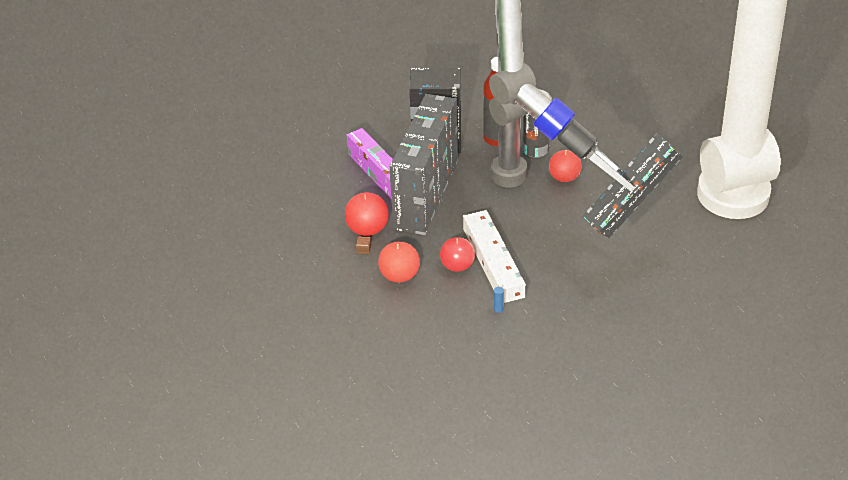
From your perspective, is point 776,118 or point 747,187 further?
point 776,118

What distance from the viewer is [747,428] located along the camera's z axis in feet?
6.354

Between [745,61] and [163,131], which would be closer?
[745,61]

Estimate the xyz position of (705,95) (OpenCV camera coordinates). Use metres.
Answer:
(0.587, -0.301, 2.554)

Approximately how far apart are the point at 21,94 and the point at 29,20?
288 mm

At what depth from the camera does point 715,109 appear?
2.519m

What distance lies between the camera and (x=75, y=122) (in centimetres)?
255.9

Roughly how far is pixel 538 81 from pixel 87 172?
951 mm

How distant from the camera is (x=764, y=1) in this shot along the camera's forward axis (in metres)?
2.006

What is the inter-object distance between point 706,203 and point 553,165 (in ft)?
0.968

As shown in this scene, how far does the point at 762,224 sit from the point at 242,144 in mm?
1032

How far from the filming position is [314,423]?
1.972 metres

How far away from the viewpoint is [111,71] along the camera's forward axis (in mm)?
2685

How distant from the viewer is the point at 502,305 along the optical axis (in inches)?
83.60

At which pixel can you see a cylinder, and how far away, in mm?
(498, 299), 2109 mm

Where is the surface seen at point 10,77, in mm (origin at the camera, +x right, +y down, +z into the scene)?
(-905, -356, 2682)

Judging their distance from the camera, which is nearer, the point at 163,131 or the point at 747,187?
the point at 747,187

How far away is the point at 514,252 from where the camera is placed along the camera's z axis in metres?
2.238
